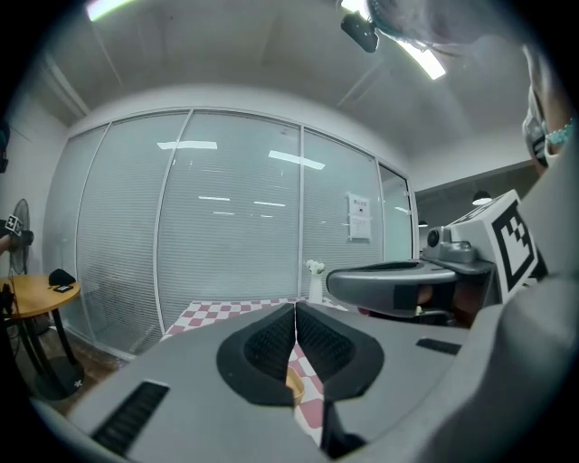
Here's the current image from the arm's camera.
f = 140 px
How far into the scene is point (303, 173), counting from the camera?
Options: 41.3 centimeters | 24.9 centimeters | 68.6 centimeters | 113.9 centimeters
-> 113.9 centimeters
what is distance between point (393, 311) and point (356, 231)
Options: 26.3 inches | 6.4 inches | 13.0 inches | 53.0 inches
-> 53.0 inches
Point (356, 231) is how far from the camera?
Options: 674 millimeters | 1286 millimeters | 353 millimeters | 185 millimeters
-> 1286 millimeters
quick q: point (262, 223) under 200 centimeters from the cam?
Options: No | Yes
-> Yes
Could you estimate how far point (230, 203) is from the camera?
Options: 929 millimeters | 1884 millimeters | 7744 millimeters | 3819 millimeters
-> 929 millimeters
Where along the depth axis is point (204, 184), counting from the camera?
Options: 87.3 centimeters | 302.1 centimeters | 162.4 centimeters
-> 87.3 centimeters
